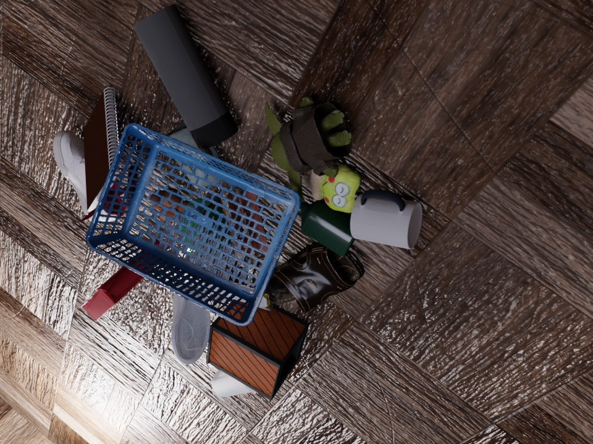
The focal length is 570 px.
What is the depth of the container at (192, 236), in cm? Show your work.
Edge pixels: (102, 187), (276, 262)
Physical size across the line of sight ≈ 35.0 cm
Size in pixels = sqrt((276 - 102)^2 + (262 - 187)^2) = 189 px
Depth = focal length * physical size / size in pixels = 570 * 35.0 / 189 = 105.6 cm
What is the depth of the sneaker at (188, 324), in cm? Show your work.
Edge pixels: (188, 299), (185, 365)
Physical size across the line of sight ≈ 15.1 cm
Size in pixels = sqrt((188 - 185)^2 + (365 - 299)^2) = 66 px
Depth = focal length * physical size / size in pixels = 570 * 15.1 / 66 = 130.4 cm
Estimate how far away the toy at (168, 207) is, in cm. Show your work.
Edge pixels: (151, 194), (186, 232)
Physical size across the line of sight ≈ 11.3 cm
Size in pixels = sqrt((186 - 151)^2 + (232 - 194)^2) = 52 px
Depth = focal length * physical size / size in pixels = 570 * 11.3 / 52 = 123.9 cm
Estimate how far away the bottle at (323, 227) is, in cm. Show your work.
Edge pixels: (300, 211), (354, 240)
Physical size across the line of sight ≈ 11.2 cm
Size in pixels = sqrt((354 - 300)^2 + (240 - 211)^2) = 61 px
Depth = focal length * physical size / size in pixels = 570 * 11.2 / 61 = 104.7 cm
